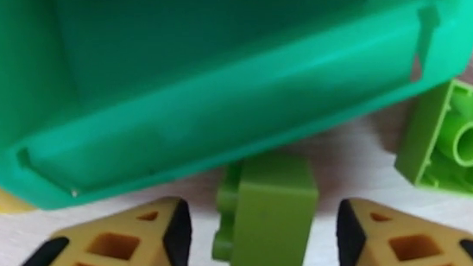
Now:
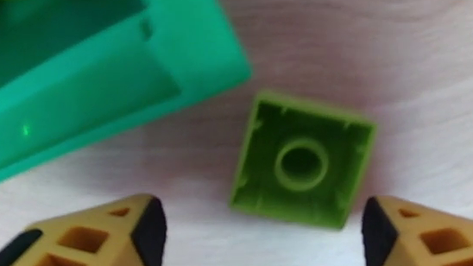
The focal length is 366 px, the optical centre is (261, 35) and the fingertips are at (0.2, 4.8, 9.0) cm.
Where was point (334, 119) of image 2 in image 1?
out of view
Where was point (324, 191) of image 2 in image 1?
out of view
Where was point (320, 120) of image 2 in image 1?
out of view
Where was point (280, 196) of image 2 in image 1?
[446, 173]
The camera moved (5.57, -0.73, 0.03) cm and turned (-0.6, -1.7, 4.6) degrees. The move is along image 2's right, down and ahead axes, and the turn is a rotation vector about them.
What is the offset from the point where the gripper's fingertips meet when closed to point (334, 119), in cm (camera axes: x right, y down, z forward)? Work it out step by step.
Match in image 1: out of view, so can't triangulate
Depth ≈ 9.1 cm
Right of the camera ≈ 1.9 cm
Down from the camera ≈ 2.2 cm
Offset = (right, down, depth) − fingertips = (1.9, 2.2, 9.1) − (0.2, 4.8, 9.0) = (1.7, -2.6, 0.1) cm
Between the fingers? no
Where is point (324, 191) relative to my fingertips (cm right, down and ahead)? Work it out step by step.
Match in image 1: out of view, so can't triangulate
Depth ≈ 9.3 cm
Right of the camera ≈ 1.7 cm
Down from the camera ≈ 4.3 cm
Offset = (right, down, depth) − fingertips = (1.7, 4.3, 9.3) − (0.2, 4.8, 9.0) = (1.5, -0.5, 0.3) cm
Between the fingers? yes
